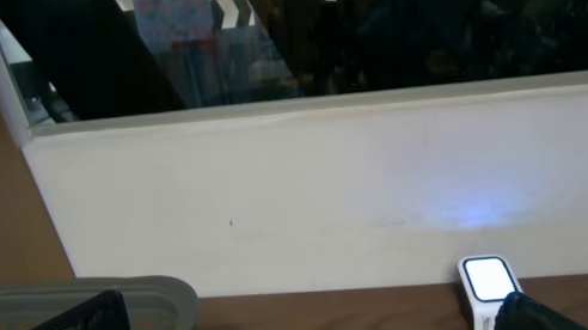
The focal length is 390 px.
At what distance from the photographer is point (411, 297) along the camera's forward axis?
715 mm

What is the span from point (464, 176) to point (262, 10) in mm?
437

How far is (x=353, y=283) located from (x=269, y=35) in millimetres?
487

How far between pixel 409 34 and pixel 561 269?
0.531m

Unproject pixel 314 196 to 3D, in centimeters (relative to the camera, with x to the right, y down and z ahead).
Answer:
(3.8, 5.7, 69.4)

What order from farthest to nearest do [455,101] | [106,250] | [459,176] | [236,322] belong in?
[106,250]
[236,322]
[459,176]
[455,101]

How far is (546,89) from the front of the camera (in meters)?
0.593

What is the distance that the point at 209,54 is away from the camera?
0.665 m

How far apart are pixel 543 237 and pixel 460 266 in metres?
0.178

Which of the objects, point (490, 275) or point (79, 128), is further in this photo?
point (79, 128)

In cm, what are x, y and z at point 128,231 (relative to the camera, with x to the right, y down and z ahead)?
(-31.6, 12.7, 75.1)

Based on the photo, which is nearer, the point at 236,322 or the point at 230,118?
the point at 230,118

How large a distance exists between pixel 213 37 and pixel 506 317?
0.644 meters

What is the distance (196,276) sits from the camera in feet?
2.556

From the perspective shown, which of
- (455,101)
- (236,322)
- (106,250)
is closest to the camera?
(455,101)

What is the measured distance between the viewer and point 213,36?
65.4 centimetres

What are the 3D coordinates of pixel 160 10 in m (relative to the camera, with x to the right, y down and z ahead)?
(-0.217, -0.252, 0.645)

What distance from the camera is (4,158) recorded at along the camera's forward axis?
655 mm

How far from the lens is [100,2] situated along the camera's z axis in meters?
0.648

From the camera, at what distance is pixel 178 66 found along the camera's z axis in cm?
67.7

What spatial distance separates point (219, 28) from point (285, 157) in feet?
0.782

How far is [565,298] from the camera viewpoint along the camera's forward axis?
665 millimetres
